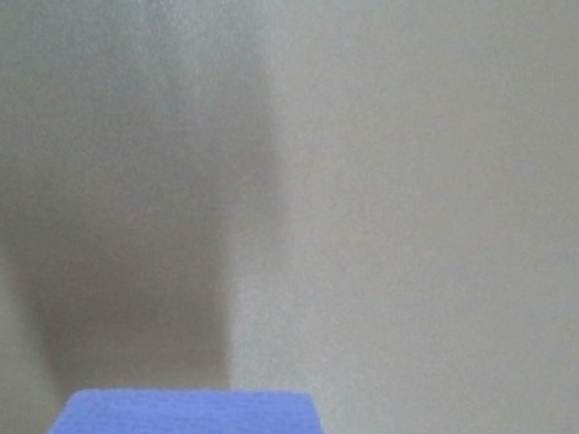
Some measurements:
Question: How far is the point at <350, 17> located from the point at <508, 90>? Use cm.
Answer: Somewhere around 6.3 centimetres.

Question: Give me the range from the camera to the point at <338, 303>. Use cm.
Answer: It's roughly 23.9 centimetres from the lens.

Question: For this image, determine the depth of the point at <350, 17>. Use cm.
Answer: Depth: 23.1 centimetres.

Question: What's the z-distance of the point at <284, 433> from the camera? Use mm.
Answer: Approximately 134 millimetres.

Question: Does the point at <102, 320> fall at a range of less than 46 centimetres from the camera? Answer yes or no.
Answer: Yes

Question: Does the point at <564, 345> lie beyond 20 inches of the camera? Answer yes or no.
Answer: No

